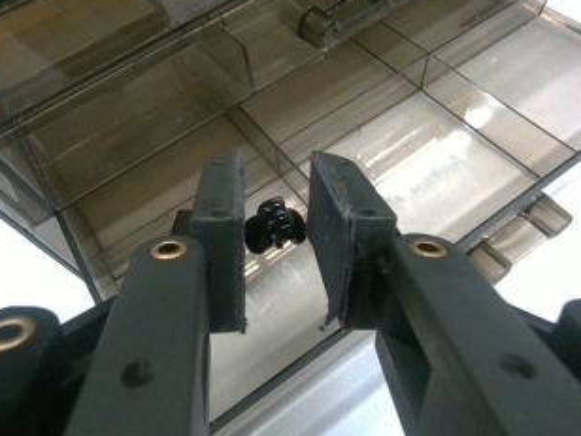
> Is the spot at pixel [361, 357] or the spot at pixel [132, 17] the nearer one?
spot at pixel [132, 17]
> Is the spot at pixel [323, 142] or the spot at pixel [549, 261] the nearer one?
spot at pixel [549, 261]
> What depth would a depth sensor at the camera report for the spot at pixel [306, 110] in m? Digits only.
0.176
